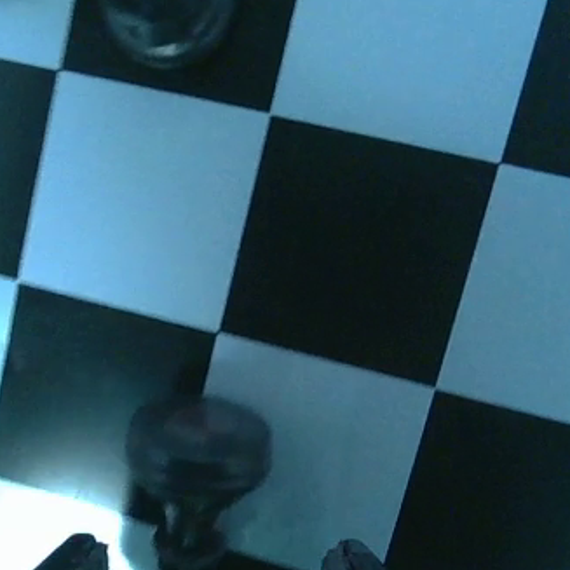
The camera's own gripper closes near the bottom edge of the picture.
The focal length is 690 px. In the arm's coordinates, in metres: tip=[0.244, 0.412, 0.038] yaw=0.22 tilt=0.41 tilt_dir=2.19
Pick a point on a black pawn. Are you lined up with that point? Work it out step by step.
Black pawn: pixel (199, 450)
Where the gripper would land: (222, 565)
Gap right in the picture ≈ -0.001 m
Gap up in the picture ≈ 0.019 m
Picture right, in the arm's axes = (cos(yaw), sin(yaw)) = (cos(0.22), sin(0.22)) = (0.976, 0.218)
Picture up, in the arm's axes = (-sin(yaw), cos(yaw)) = (-0.218, 0.976)
Move = gap right × picture right + gap up × picture up = -0.001 × (0.976, 0.218) + 0.019 × (-0.218, 0.976) = (-0.005, 0.018) m
Target = tip + move = (0.244, 0.412) + (-0.005, 0.018) = (0.239, 0.430) m
Length of the move = √((-0.005)² + 0.018²) = 0.019 m
Lined up (within 0.02 m)? 0.019 < 0.02, so yes
